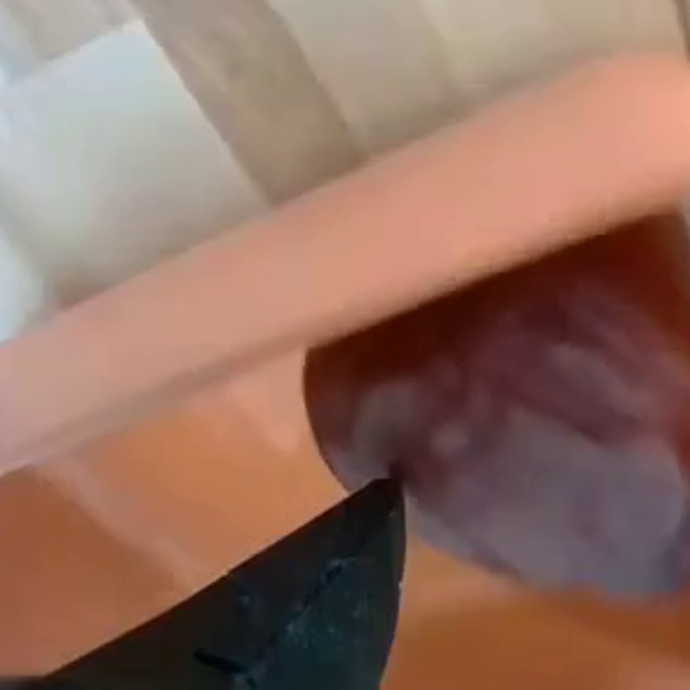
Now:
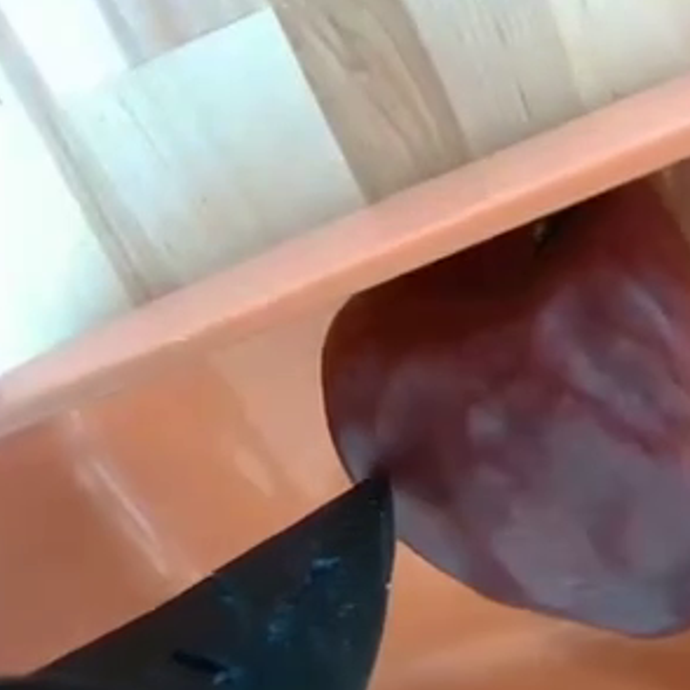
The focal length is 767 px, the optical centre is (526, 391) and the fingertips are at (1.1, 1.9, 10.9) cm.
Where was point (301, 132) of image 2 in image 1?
[190, 135]
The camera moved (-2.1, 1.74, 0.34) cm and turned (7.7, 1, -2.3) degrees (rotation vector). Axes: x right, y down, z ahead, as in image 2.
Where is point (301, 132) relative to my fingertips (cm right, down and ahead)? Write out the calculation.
In image 1: (190, 135)
Lens distortion: small
With the camera's turn undone = (190, 135) rotated by (-7.7, -1, 2.3) degrees = (195, 231)
Parallax in x = 195 − 301 = -106 px
Pixels from centre = 195 − 526 = -331 px
Depth = (focal length × move right − pixels from centre × move ahead) ÷ parallax = (767 × (-2.1) − (-331) × 0.34) ÷ (-106) = (-1610.7 − (-112.54)) ÷ (-106) = -1498.16 ÷ (-106) = 14.1 cm
Right of the camera = (x − centre x) × depth ÷ focal length = (301 − 526) × 14.1 ÷ 767 = -4.1 cm
Down from the camera = (y − centre y) × depth ÷ focal length = (132 − 391) × 14.1 ÷ 767 = -4.8 cm
Offset = (right, down, depth) − fingertips = (-4.1, -4.8, 14.1) − (1.1, 1.9, 10.9) = (-5.2, -6.7, 3.2) cm
Between the fingers? no
